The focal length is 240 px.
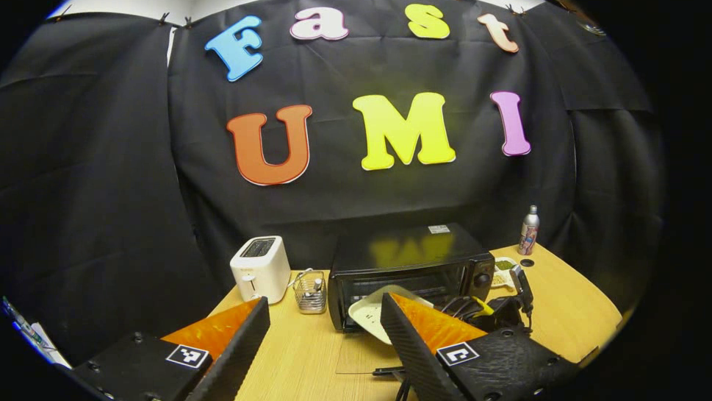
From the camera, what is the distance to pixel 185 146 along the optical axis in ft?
2.100

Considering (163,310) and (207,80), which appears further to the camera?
(207,80)

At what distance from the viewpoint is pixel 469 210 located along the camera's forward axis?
768 millimetres

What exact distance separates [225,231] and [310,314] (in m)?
0.501

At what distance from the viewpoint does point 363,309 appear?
0.445 meters

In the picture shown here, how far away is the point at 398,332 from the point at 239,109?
84.3 centimetres

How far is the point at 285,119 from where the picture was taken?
700 mm

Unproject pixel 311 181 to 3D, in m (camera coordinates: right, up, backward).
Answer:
(-0.143, 0.070, -0.741)

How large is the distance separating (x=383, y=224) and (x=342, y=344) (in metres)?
0.449

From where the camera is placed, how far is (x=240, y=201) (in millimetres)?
735

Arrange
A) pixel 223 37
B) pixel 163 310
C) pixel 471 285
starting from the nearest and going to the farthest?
pixel 471 285, pixel 163 310, pixel 223 37

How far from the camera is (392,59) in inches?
26.77

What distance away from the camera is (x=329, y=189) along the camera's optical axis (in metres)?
0.745

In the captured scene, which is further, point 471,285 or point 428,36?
point 428,36

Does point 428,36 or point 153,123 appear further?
point 428,36

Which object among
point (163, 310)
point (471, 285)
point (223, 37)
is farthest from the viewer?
point (223, 37)

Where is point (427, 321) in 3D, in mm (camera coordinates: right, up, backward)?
(40, -72, -106)

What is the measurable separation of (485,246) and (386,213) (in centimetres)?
44.5

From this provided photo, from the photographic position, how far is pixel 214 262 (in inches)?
30.91

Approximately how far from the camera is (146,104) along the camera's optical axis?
49.0 cm

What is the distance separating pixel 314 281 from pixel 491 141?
0.791 metres

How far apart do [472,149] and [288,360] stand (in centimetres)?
86.2

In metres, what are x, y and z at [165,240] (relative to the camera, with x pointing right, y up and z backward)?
(-0.628, -0.157, -0.583)
